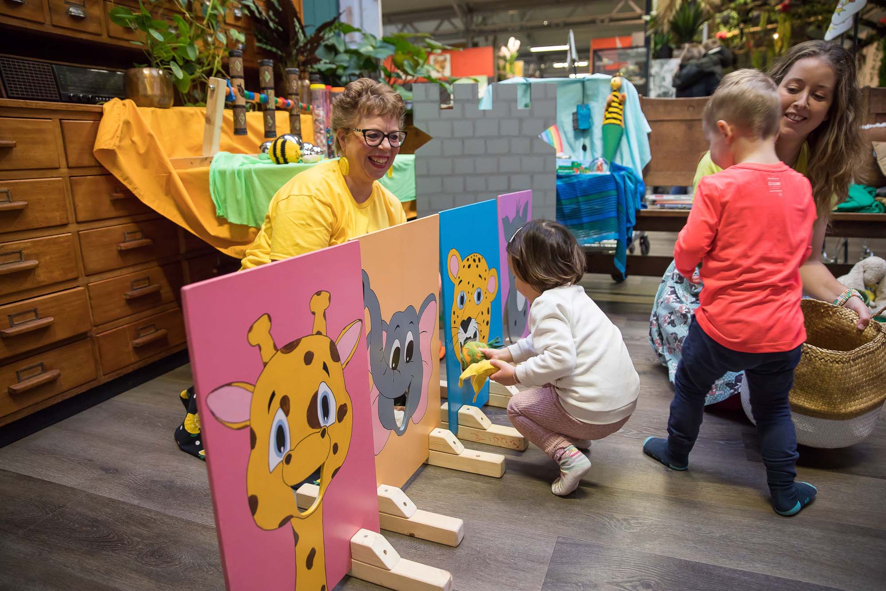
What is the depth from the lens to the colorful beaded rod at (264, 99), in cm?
256.8
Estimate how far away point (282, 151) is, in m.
2.29
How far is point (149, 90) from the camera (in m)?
2.38
